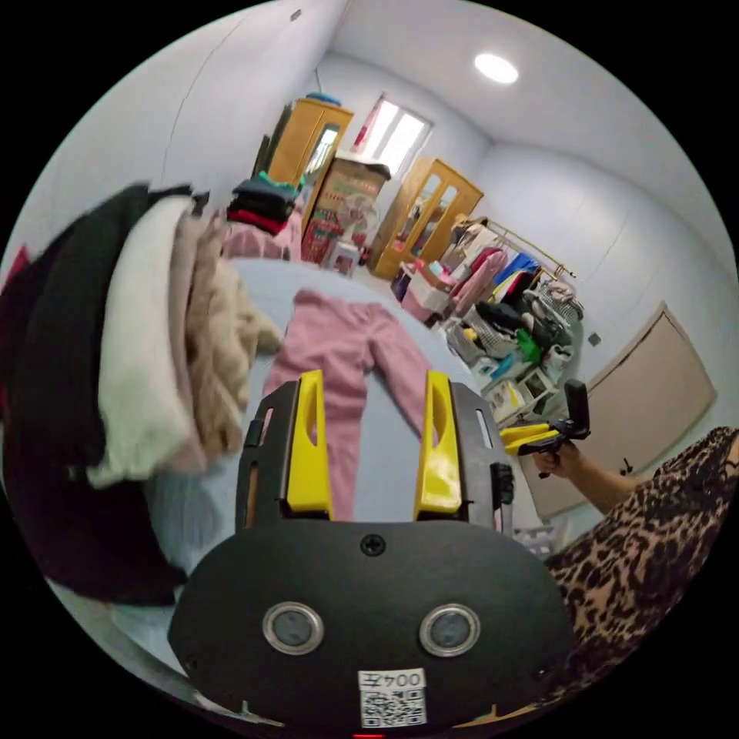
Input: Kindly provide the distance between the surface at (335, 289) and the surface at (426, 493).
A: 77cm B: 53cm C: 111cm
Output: A: 77cm
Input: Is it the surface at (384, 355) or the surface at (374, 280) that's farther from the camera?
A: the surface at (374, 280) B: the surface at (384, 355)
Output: A: the surface at (374, 280)
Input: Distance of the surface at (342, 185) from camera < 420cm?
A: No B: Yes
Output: B: Yes
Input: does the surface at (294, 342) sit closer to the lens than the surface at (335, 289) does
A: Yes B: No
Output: A: Yes
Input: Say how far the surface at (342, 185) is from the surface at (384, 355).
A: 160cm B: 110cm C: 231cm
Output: C: 231cm
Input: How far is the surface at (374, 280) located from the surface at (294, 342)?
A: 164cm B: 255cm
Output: B: 255cm
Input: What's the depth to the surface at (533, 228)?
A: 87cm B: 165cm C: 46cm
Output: B: 165cm
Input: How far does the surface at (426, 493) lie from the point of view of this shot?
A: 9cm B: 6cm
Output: B: 6cm
